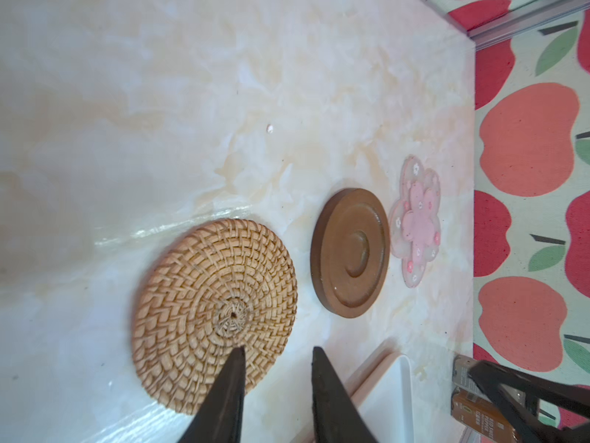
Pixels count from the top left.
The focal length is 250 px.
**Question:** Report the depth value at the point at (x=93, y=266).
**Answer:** 10.7 cm.

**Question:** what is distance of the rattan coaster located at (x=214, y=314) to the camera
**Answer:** Somewhere near 14.4 cm.

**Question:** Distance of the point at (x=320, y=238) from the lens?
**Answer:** About 19.7 cm.

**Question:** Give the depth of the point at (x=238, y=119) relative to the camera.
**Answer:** 15.2 cm from the camera.

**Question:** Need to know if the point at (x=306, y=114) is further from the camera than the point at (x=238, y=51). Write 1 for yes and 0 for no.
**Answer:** 1

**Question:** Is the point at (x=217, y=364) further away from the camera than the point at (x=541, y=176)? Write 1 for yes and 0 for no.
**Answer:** 0

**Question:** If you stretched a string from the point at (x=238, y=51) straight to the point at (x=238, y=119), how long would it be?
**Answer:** approx 3.9 cm

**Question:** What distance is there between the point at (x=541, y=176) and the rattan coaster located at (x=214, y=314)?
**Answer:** Straight line: 61.7 cm.

